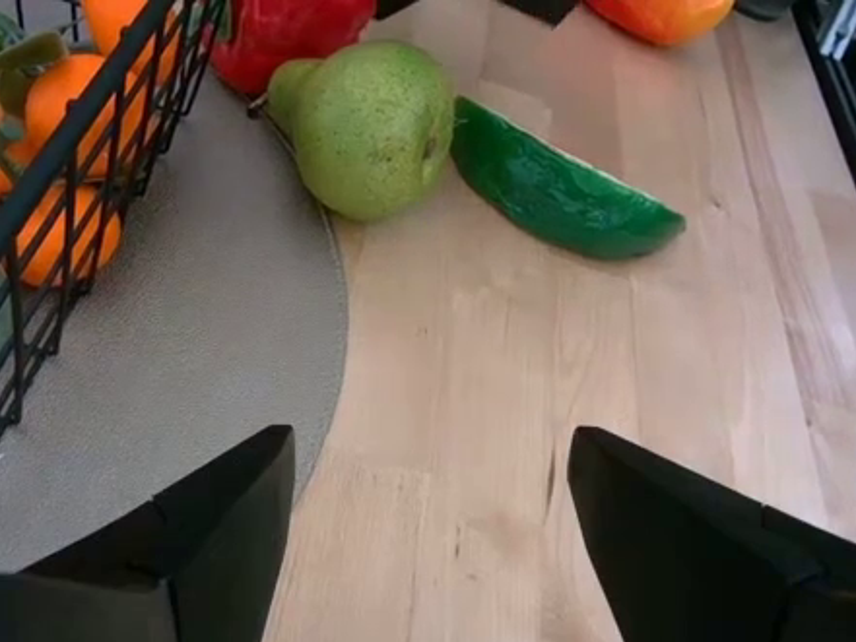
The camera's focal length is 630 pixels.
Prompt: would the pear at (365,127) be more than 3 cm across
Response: Yes

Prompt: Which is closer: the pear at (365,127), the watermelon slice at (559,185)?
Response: pear

